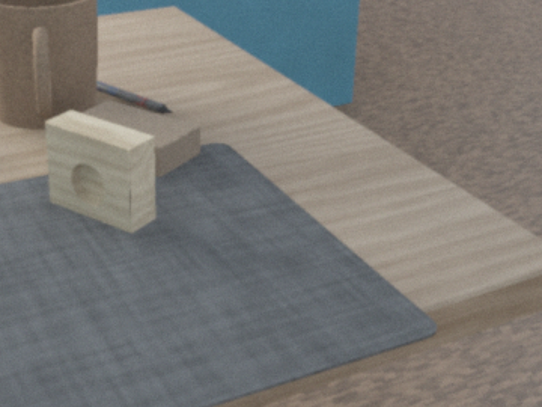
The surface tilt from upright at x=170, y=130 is 89 degrees.
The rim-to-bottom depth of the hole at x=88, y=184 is 0.7cm.
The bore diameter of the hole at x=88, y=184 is 2.6cm.
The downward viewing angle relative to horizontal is 28 degrees.
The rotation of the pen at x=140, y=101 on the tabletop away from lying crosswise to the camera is 38 degrees.
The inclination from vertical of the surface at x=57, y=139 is 0 degrees.
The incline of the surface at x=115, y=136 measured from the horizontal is 1 degree.
